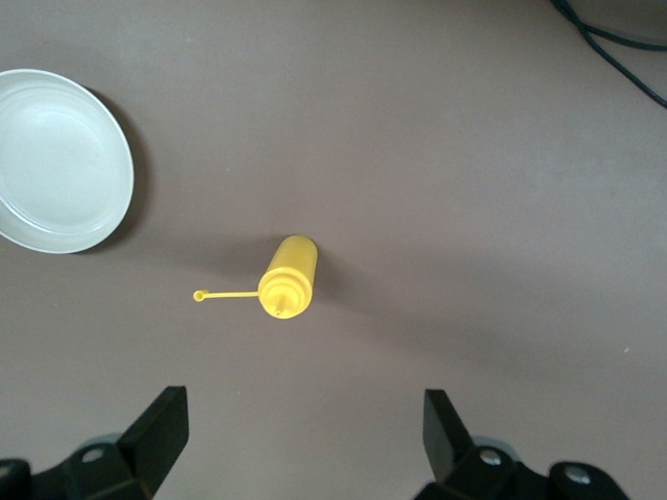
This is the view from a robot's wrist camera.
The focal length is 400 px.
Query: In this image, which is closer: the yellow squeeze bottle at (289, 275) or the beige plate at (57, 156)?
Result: The yellow squeeze bottle
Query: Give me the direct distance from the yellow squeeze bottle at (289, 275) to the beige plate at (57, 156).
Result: 325 mm
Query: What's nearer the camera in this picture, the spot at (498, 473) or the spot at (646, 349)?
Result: The spot at (498, 473)
